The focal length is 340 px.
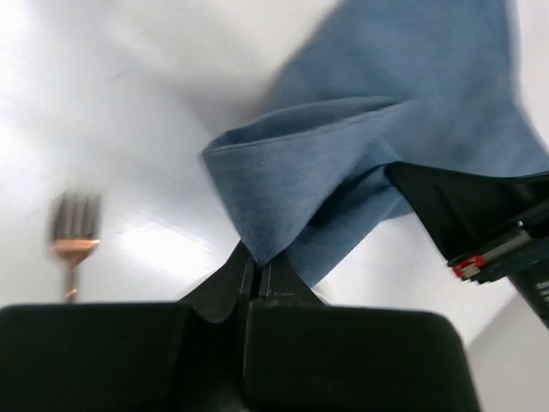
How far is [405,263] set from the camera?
0.419 metres

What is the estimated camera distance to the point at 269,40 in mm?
215

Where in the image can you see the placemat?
[343,146]

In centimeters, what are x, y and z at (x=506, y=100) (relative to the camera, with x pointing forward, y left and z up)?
(34.7, -24.2, 11.3)

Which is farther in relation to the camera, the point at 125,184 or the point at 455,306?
the point at 455,306

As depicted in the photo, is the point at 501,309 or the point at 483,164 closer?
the point at 483,164

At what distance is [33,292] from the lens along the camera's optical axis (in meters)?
0.223

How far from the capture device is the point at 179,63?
198 mm

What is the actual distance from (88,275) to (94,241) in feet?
0.093

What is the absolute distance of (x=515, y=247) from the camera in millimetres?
204

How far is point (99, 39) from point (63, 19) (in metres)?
0.017

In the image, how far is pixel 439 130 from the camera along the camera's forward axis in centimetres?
32.1

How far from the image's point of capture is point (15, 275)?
21.3 centimetres

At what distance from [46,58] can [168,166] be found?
8.6 centimetres

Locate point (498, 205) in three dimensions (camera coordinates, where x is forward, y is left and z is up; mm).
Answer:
(220, -148, 2)

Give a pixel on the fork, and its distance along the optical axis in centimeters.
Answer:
(75, 245), 22.0 centimeters

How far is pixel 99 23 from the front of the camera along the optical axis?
0.563 ft

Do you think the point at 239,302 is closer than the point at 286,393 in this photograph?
No
